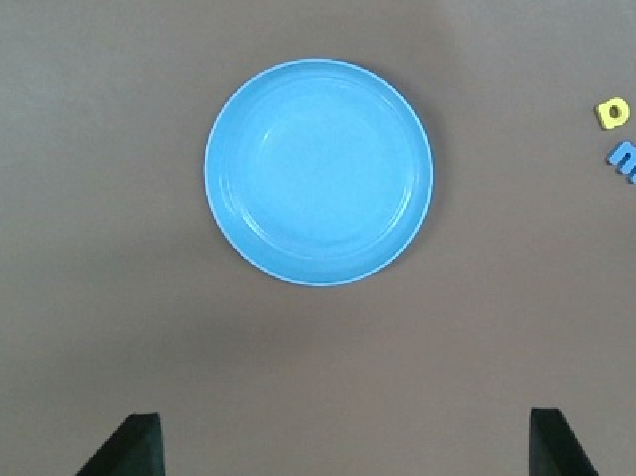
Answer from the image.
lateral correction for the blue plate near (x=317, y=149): left
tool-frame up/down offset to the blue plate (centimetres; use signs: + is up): 6.3
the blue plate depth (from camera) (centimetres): 55.1
